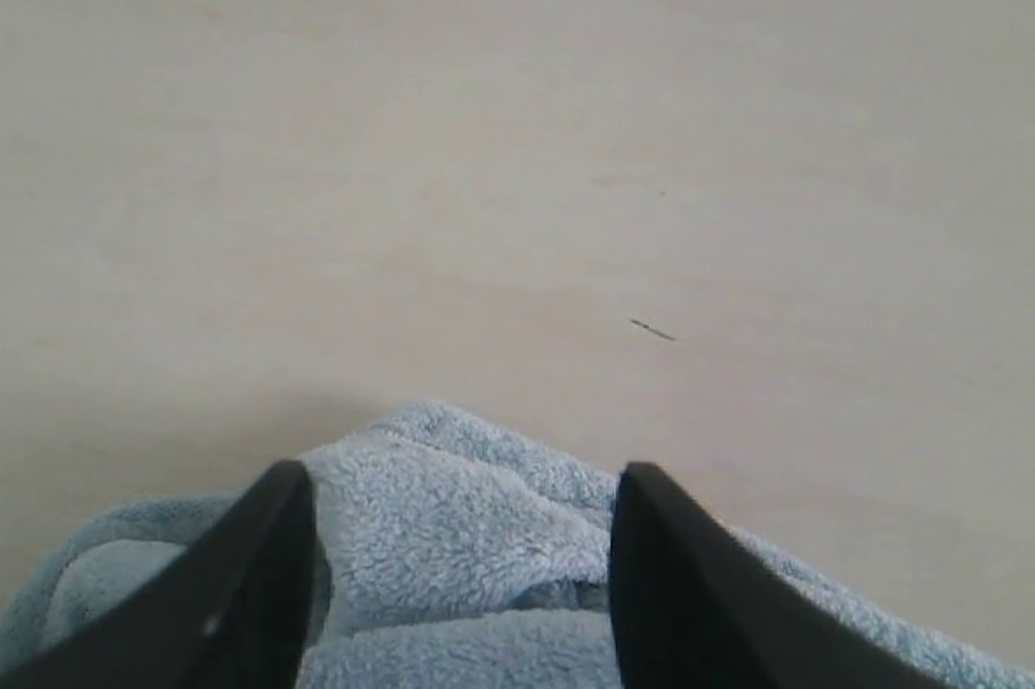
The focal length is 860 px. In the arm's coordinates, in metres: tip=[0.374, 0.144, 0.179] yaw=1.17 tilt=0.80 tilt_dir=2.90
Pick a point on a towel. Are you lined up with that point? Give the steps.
Towel: pixel (460, 568)
Spot straight below the gripper: (541, 623)
Error right in the picture: about -0.018 m
Error up in the picture: about 0.009 m
Picture right, in the arm's axes = (cos(yaw), sin(yaw)) = (cos(1.17), sin(1.17)) = (0.390, 0.921)
Picture up, in the arm's axes = (-sin(yaw), cos(yaw)) = (-0.921, 0.390)
Move = error right * picture right + error up * picture up = -0.018 * (0.390, 0.921) + 0.009 * (-0.921, 0.390) = (-0.015, -0.013) m
Goal = tip + move = (0.374, 0.144) + (-0.015, -0.013) = (0.359, 0.131) m
Length of the move = sqrt((-0.015)^2 + (-0.013)^2) = 0.01985 m
Lined up (within 0.02 m)? 0.01985 < 0.02, so yes
